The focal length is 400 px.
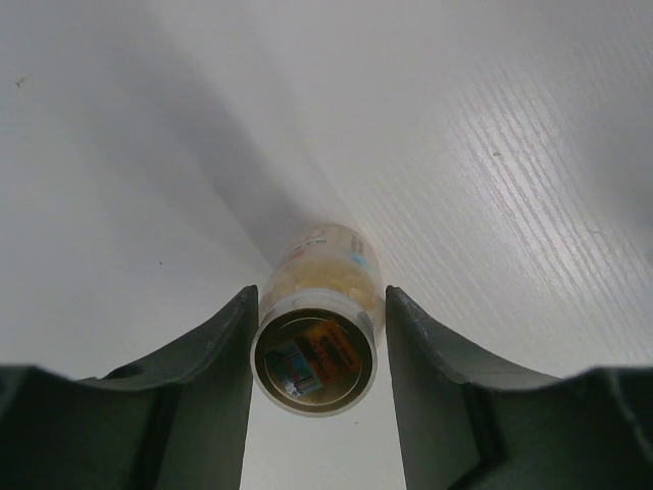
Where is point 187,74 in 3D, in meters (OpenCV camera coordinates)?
(-0.070, -0.085, 0.193)

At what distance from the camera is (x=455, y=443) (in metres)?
0.07

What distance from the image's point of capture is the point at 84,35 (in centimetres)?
19.1

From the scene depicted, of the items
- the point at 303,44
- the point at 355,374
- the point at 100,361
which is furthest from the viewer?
the point at 100,361

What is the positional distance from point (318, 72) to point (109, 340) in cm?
18.9

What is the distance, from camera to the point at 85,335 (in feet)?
0.76

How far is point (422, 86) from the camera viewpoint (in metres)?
0.19

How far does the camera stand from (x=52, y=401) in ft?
0.13

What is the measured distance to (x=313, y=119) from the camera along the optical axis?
0.20 metres

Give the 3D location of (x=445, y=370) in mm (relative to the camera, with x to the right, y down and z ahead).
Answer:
(22, 23, 74)

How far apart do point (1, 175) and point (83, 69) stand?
7.4 cm

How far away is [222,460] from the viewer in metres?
0.09

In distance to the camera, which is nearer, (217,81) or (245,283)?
(217,81)

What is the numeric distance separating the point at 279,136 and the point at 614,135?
161 millimetres

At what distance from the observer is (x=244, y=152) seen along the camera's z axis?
200mm

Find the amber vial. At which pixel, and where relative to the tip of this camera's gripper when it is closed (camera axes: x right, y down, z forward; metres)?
(316, 332), offset (-0.002, 0.008, -0.029)

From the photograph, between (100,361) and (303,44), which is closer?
(303,44)

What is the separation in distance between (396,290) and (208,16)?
15.4 cm
